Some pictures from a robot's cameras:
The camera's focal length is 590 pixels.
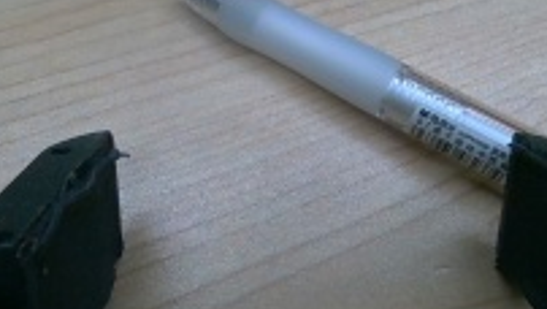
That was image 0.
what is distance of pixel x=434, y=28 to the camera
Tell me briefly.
From the lens, pixel x=434, y=28 is about 13.4 cm away.
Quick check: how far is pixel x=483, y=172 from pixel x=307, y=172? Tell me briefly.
As the crow flies, pixel x=483, y=172 to pixel x=307, y=172 is 3.3 cm.
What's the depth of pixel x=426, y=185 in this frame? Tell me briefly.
The depth at pixel x=426, y=185 is 11.6 cm.
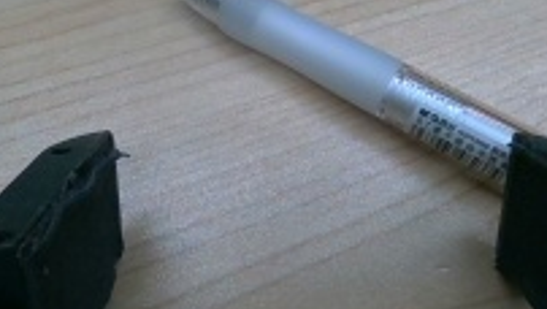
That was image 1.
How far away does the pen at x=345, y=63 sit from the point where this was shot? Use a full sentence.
The estimated depth of the pen at x=345, y=63 from the camera is 11.8 cm.
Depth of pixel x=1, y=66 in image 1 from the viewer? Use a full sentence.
The camera is separated from pixel x=1, y=66 in image 1 by 12.6 cm.
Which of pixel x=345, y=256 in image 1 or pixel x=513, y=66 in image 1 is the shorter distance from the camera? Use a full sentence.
Of pixel x=345, y=256 in image 1 and pixel x=513, y=66 in image 1, the lower depth value goes to pixel x=345, y=256 in image 1.
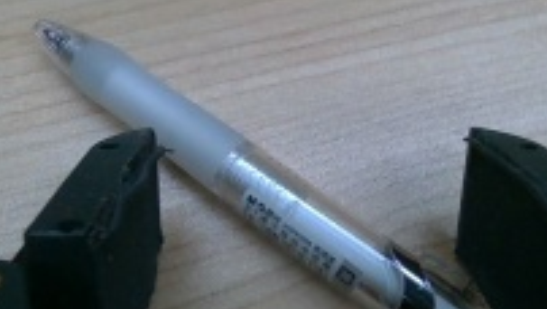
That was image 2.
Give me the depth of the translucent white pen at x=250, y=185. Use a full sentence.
The distance between the camera and the translucent white pen at x=250, y=185 comes out to 10.7 cm.
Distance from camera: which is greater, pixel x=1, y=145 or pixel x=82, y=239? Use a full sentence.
Between pixel x=1, y=145 and pixel x=82, y=239, the greater distance from the camera belongs to pixel x=1, y=145.
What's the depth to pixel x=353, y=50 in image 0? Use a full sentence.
The camera is separated from pixel x=353, y=50 in image 0 by 11.8 cm.
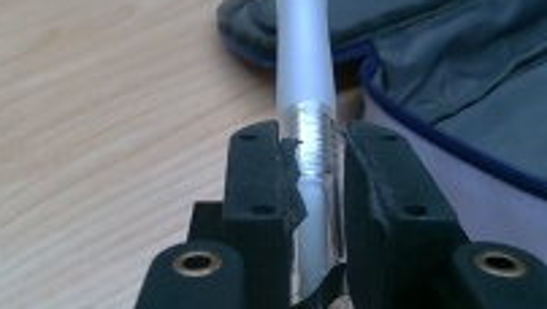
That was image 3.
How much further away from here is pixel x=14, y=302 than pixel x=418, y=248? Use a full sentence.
The front-to-back separation from pixel x=418, y=248 back to pixel x=14, y=302 is 11.7 cm.
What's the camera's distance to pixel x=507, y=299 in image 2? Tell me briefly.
Pixel x=507, y=299 in image 2 is at a depth of 8.2 cm.
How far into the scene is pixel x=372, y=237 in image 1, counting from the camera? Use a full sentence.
Pixel x=372, y=237 in image 1 appears at a camera distance of 11.1 cm.
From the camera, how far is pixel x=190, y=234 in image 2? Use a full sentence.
The range from the camera to pixel x=190, y=234 in image 2 is 11.3 cm.
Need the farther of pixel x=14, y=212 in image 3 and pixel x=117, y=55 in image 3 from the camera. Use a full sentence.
Of the two, pixel x=14, y=212 in image 3 and pixel x=117, y=55 in image 3, the farther is pixel x=117, y=55 in image 3.
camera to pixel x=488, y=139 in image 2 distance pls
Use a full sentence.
The photo places pixel x=488, y=139 in image 2 at a depth of 9.0 cm.
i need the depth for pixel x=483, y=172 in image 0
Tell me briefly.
The depth of pixel x=483, y=172 in image 0 is 11.2 cm.
